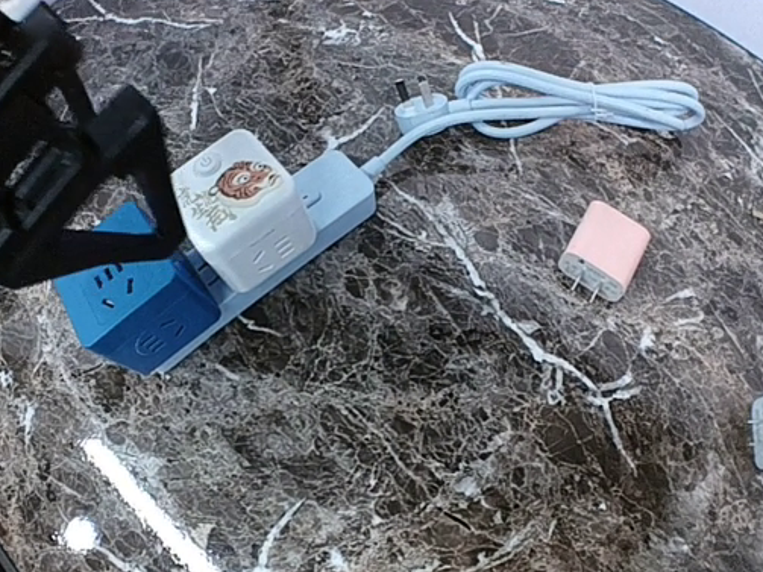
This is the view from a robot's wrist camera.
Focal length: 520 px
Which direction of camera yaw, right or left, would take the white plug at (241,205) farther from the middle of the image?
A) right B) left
A
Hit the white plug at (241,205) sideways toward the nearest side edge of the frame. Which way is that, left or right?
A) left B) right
A
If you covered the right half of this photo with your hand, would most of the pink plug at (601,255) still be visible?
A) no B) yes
A
